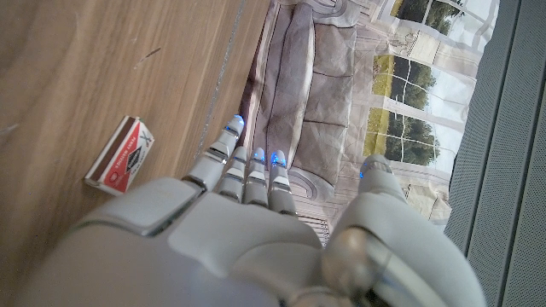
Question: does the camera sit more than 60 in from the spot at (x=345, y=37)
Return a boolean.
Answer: False

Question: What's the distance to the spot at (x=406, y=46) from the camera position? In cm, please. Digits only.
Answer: 70.0

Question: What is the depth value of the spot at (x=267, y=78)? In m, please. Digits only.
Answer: 0.649

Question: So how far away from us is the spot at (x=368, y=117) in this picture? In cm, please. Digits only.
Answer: 61.6

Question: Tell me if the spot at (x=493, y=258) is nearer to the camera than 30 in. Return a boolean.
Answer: False

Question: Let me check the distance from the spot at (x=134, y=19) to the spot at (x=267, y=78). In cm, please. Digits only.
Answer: 54.0

